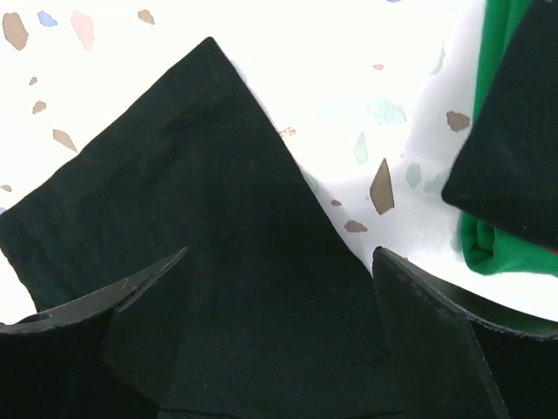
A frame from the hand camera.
is the green t-shirt seen at (488, 248) more right than the gripper fingers
Yes or no?
yes

is the sleeve seen at (218, 175) more right than the gripper fingers
Yes or no?
no

is the folded black cloth seen at (514, 131) more right than the gripper fingers
Yes or no?
yes

how much further does the gripper need to advance to be level with the sleeve seen at (218, 175)
In centimeters, please.
4.9

